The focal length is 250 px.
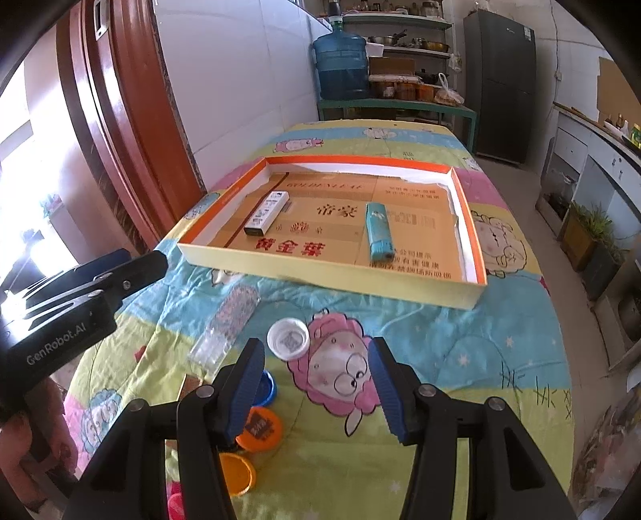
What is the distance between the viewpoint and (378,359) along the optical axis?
10.1 centimetres

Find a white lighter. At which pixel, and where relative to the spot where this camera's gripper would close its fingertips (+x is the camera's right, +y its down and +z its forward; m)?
(267, 213), offset (-0.061, -0.114, 0.149)

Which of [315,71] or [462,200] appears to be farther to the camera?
[315,71]

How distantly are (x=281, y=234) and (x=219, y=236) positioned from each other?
0.085 metres

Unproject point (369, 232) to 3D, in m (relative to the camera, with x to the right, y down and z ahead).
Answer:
(0.051, -0.047, 0.238)

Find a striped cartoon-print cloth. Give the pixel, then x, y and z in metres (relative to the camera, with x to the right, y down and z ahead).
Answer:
(481, 352), at (0.124, 0.056, 0.152)

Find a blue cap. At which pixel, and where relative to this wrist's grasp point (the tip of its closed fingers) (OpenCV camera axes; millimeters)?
(267, 388), offset (-36, 38, 26)

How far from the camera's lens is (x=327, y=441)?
13.0cm

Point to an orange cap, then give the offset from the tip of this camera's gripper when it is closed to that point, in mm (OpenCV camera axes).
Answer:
[261, 428], offset (-35, 53, -4)

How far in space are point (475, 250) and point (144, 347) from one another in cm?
32.3

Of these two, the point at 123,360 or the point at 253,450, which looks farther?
the point at 123,360

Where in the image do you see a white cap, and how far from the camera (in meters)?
(289,340), 0.179 meters

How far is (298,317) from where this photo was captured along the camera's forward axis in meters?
0.196

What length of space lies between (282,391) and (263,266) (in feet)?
0.358

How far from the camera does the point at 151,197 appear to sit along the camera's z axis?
0.318m

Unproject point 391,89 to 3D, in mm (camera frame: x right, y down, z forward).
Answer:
(364, -950, 912)

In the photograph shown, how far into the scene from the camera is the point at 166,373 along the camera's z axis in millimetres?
171

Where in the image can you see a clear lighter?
(228, 324)

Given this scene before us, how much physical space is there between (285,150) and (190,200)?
239mm

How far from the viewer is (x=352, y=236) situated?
251mm

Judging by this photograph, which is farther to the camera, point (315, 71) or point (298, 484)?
point (315, 71)

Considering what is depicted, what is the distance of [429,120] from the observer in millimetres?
1495

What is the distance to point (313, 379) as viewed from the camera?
0.160 m
